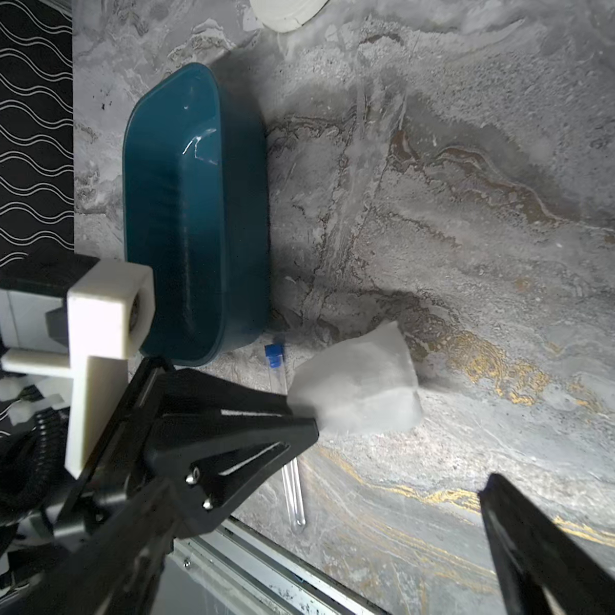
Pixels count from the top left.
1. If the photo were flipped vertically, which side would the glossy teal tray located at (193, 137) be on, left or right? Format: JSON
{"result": "left"}
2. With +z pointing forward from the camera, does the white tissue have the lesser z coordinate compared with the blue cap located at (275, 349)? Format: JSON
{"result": "yes"}
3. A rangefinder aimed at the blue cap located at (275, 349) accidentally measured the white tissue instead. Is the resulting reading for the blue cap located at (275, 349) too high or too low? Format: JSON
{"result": "too low"}
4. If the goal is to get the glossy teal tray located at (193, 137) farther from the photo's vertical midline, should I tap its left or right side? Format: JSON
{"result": "right"}
